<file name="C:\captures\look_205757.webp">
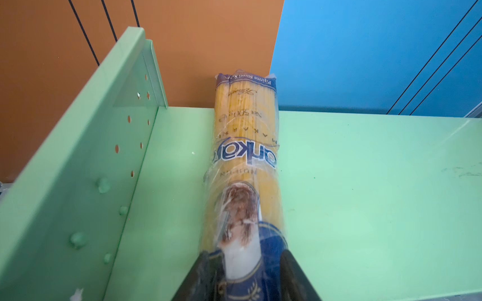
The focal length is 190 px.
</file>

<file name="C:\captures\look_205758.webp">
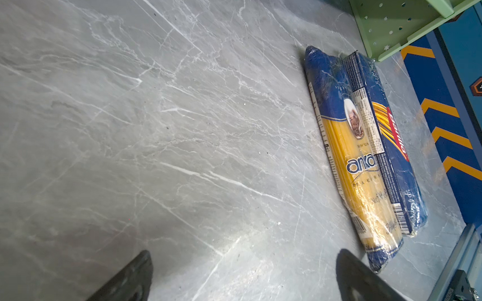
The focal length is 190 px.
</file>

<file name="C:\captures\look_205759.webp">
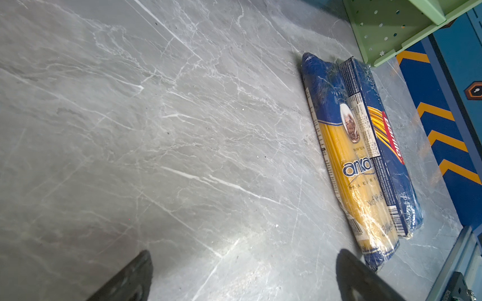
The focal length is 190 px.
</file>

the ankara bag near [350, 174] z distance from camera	24.2 centimeters
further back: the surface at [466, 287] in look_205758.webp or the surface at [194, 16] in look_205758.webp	the surface at [466, 287] in look_205758.webp
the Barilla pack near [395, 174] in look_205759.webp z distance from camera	27.4 centimeters
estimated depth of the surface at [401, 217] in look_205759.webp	26.5 centimeters
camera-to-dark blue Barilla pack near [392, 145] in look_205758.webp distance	27.5 centimeters
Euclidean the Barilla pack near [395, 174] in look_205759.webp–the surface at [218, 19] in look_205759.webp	31.5 centimeters
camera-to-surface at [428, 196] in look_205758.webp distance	39.1 centimeters
